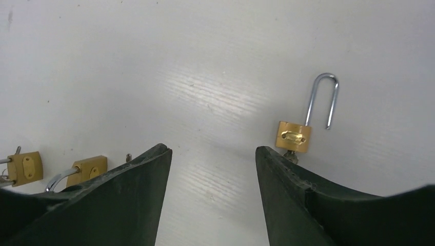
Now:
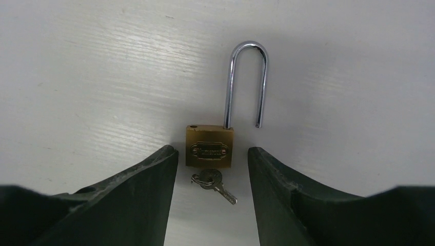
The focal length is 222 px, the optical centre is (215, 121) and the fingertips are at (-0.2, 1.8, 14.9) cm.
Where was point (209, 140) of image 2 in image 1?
[294, 131]
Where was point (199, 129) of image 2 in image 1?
[288, 123]
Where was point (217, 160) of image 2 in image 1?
[298, 144]
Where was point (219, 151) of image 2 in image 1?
[300, 139]
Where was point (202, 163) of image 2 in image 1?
[289, 145]
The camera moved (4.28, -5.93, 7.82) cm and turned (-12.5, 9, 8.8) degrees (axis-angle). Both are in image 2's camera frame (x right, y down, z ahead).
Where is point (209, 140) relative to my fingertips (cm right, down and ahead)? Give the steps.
In image 1: (294, 131)
Lens distortion: small
Without the rotation = (294, 131) rotated by (12.5, -9, -8.8) degrees = (255, 73)
Shift in y = 73 - 140 = -67 px
Pixels from centre = 73 - 121 = -48 px
Depth = (focal length · move down - pixels from centre · move ahead) / shift = (222 · (-5.93) - (-48) · 7.82) / (-67) = (-1316.46 - (-375.36)) / (-67) = -941.1 / (-67) = 14.0 cm
Right of the camera = (x - centre x) · depth / focal length = (209 - 215) · 14.0 / 222 = -0.4 cm
Down from the camera = (y - centre y) · depth / focal length = (140 - 121) · 14.0 / 222 = 1.2 cm
From the fingertips = (right, down, depth) - fingertips = (-0.4, 1.2, 14.0) - (-0.2, 1.8, 14.9) = (-0.2, -0.6, -0.9) cm
Would closing now pinch that exact spot? maybe
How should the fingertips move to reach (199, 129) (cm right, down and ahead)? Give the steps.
In image 1: (288, 123)
Lens distortion: small
Without the rotation = (288, 123) rotated by (12.5, -9, -8.8) degrees = (248, 66)
Shift in y = 66 - 129 = -63 px
Pixels from centre = 66 - 121 = -55 px
Depth = (focal length · move down - pixels from centre · move ahead) / shift = (222 · (-5.93) - (-55) · 7.82) / (-63) = (-1316.46 - (-430.1)) / (-63) = -886.36 / (-63) = 14.1 cm
Right of the camera = (x - centre x) · depth / focal length = (199 - 215) · 14.1 / 222 = -1.0 cm
Down from the camera = (y - centre y) · depth / focal length = (129 - 121) · 14.1 / 222 = 0.5 cm
From the fingertips = (right, down, depth) - fingertips = (-1.0, 0.5, 14.1) - (-0.2, 1.8, 14.9) = (-0.8, -1.3, -0.8) cm
Would closing now pinch that exact spot? maybe
